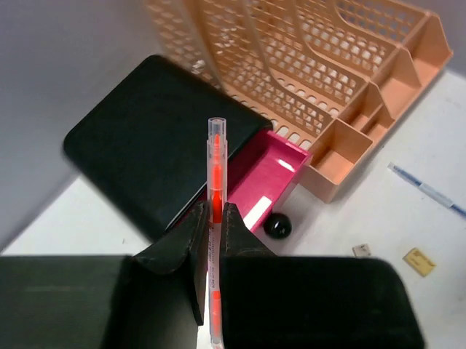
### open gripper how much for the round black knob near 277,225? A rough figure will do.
3 centimetres

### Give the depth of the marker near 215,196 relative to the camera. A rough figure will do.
13 centimetres

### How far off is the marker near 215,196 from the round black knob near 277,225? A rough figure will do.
17 centimetres

